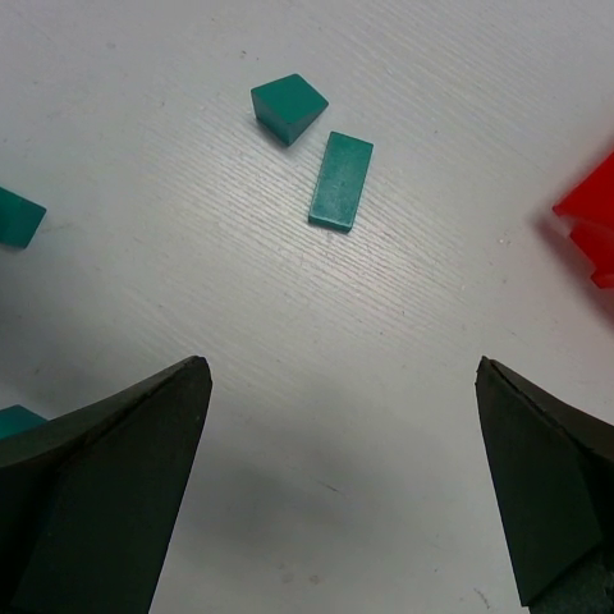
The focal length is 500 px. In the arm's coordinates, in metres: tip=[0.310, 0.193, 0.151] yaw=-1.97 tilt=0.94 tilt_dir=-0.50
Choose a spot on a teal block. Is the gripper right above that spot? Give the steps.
Teal block: at (288, 102)
Spot straight below the gripper: (318, 354)
Error right in the image: about -0.019 m
Error up in the image: about 0.131 m
Image right, in the arm's axes = (cos(yaw), sin(yaw)) = (cos(-1.97), sin(-1.97)) = (-0.389, -0.921)
Image up, in the arm's axes = (-sin(yaw), cos(yaw)) = (0.921, -0.389)
Move = error right * image right + error up * image up = -0.019 * (-0.389, -0.921) + 0.131 * (0.921, -0.389) = (0.128, -0.033) m
Goal = tip + move = (0.310, 0.193) + (0.128, -0.033) = (0.438, 0.160) m
Distance to move = sqrt(0.128^2 + (-0.033)^2) = 0.132 m
Lined up (within 0.02 m)? 0.132 >= 0.02, so no
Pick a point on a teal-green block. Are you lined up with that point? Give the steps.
Teal-green block: at (7, 218)
Spot straight below the gripper: (318, 354)
Error right in the image: about -0.152 m
Error up in the image: about 0.065 m
Image right, in the arm's axes = (cos(yaw), sin(yaw)) = (cos(-1.97), sin(-1.97)) = (-0.389, -0.921)
Image up, in the arm's axes = (-sin(yaw), cos(yaw)) = (0.921, -0.389)
Move = error right * image right + error up * image up = -0.152 * (-0.389, -0.921) + 0.065 * (0.921, -0.389) = (0.119, 0.115) m
Goal = tip + move = (0.310, 0.193) + (0.119, 0.115) = (0.429, 0.308) m
Distance to move = sqrt(0.119^2 + 0.115^2) = 0.165 m
Lined up (within 0.02 m)? 0.165 >= 0.02, so no
